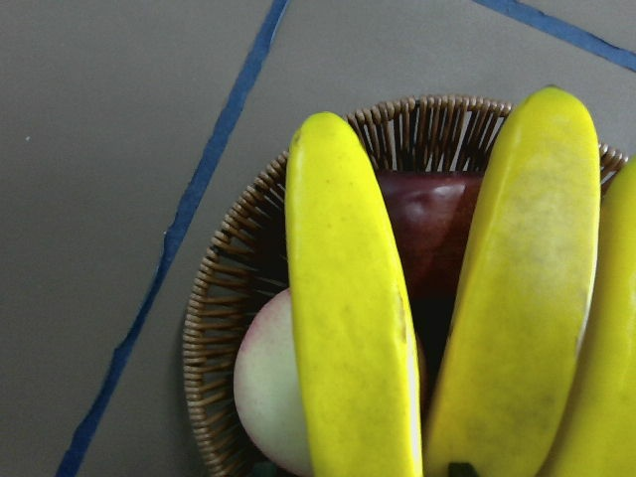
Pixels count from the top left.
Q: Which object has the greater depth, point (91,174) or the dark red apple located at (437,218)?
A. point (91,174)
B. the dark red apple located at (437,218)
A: A. point (91,174)
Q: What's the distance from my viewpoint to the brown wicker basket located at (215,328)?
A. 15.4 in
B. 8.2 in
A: B. 8.2 in
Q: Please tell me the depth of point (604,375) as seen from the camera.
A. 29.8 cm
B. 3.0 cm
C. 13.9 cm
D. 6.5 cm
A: C. 13.9 cm
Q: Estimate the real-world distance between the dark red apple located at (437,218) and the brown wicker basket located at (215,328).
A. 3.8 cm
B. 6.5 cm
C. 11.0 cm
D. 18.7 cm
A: C. 11.0 cm
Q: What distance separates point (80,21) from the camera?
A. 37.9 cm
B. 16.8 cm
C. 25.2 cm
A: C. 25.2 cm
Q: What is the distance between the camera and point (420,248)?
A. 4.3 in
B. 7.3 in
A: B. 7.3 in
